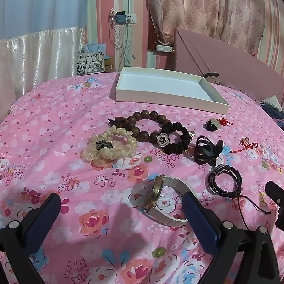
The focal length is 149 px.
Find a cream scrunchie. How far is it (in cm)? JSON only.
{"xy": [110, 147], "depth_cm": 23.4}
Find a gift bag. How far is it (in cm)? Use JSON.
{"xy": [90, 62], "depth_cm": 81.5}
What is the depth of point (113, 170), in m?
0.220
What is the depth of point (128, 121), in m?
0.284
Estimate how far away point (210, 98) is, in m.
0.409
